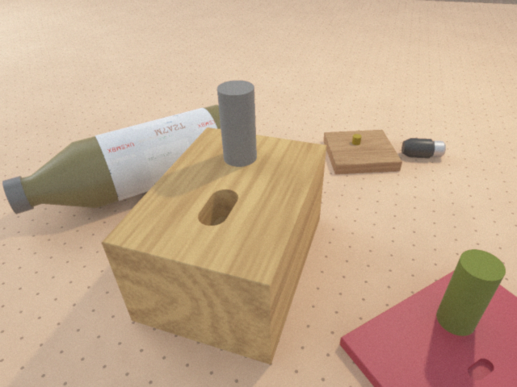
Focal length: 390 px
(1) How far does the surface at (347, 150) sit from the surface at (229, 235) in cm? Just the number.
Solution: 23
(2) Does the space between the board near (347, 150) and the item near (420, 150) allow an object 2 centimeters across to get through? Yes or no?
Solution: no
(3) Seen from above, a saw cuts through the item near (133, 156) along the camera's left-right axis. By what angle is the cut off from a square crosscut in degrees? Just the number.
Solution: 62
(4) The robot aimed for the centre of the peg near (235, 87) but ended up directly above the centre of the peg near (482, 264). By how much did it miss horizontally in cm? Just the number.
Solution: 17
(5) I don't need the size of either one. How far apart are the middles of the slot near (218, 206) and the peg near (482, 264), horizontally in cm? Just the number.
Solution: 15
